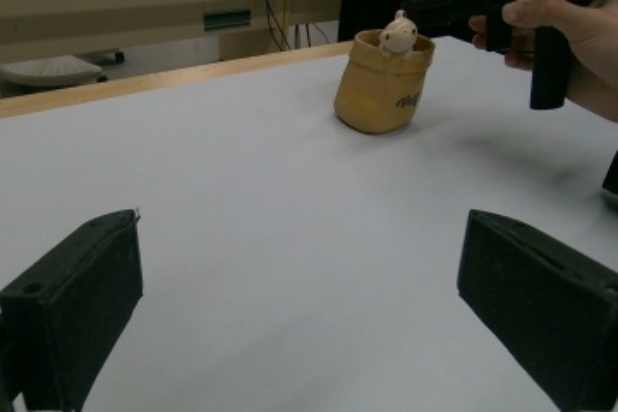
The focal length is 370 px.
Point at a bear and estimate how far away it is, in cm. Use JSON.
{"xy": [399, 31], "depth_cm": 29.6}
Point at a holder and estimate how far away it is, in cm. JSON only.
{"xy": [381, 88], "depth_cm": 33.2}
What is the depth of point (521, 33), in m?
0.31
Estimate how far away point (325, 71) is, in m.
0.48
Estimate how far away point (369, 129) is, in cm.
35.4
